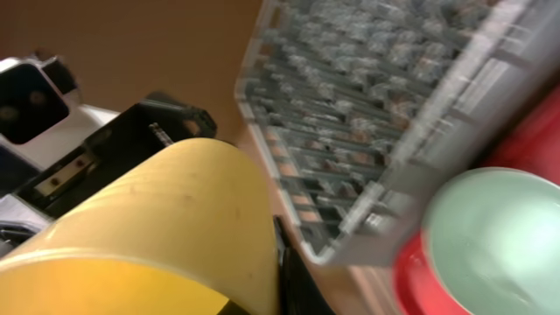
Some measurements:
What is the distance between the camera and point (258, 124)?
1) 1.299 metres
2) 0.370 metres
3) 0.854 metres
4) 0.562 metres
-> 4) 0.562 metres
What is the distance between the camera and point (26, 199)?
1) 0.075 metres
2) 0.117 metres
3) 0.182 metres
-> 3) 0.182 metres
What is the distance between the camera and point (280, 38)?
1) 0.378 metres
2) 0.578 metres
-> 2) 0.578 metres
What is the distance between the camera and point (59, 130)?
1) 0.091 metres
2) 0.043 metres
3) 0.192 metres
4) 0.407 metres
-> 3) 0.192 metres
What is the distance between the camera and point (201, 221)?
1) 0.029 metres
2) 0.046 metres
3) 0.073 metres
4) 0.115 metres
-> 3) 0.073 metres
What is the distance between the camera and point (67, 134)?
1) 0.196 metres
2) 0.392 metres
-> 1) 0.196 metres
